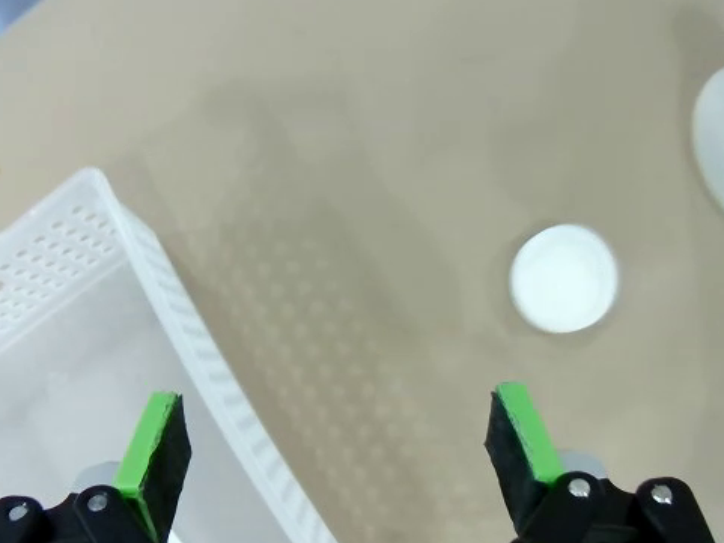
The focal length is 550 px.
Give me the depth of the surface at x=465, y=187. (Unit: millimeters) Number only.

276

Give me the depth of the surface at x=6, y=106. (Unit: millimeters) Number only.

293

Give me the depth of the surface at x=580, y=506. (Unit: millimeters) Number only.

90

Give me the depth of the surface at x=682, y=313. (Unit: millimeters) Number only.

265

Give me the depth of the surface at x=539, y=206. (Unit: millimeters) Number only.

274

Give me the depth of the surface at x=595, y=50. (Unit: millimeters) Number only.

284

